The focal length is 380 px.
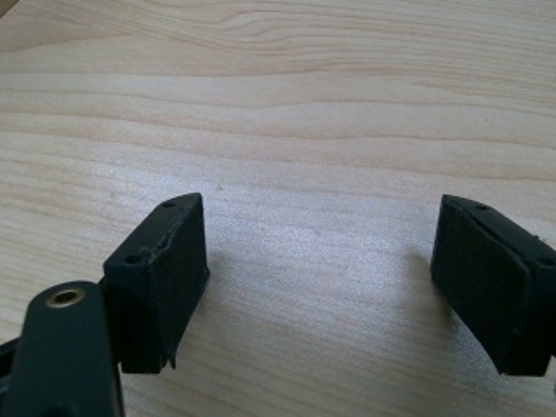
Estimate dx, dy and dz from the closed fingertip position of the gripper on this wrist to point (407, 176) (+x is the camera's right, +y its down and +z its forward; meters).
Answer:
(0.029, -0.017, 0.007)

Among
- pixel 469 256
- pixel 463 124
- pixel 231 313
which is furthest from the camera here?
pixel 463 124

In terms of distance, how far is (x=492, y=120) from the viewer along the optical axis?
0.426 feet

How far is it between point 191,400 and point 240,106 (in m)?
0.094

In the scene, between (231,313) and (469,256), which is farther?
(231,313)

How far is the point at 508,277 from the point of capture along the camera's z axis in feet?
0.214

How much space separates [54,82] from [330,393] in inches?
5.63

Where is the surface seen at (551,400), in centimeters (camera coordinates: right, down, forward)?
(6.5, 4.6, 8.7)

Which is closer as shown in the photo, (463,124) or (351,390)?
(351,390)

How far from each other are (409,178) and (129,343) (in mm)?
92

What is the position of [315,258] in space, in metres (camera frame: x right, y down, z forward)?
(0.011, 0.014, 0.107)

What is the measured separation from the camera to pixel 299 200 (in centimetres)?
11.6

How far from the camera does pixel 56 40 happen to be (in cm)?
15.4

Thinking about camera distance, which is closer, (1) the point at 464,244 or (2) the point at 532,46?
(1) the point at 464,244

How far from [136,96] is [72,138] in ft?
0.087

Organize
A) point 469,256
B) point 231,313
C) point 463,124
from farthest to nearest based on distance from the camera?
point 463,124 → point 231,313 → point 469,256

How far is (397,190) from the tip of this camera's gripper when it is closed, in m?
0.028

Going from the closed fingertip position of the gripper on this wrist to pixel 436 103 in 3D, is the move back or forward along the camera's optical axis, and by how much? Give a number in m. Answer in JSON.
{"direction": "forward", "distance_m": 0.022}

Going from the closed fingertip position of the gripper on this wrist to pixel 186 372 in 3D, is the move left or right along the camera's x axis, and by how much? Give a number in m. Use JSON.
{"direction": "left", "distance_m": 0.035}

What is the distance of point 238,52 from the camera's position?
149 mm

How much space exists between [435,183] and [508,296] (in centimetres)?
5.8

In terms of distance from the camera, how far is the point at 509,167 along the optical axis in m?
0.120

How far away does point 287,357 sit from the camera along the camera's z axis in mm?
94

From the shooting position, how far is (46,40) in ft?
0.507

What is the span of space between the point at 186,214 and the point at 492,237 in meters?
0.060

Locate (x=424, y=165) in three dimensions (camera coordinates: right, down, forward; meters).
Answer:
(0.048, -0.014, 0.121)

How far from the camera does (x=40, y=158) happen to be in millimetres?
126
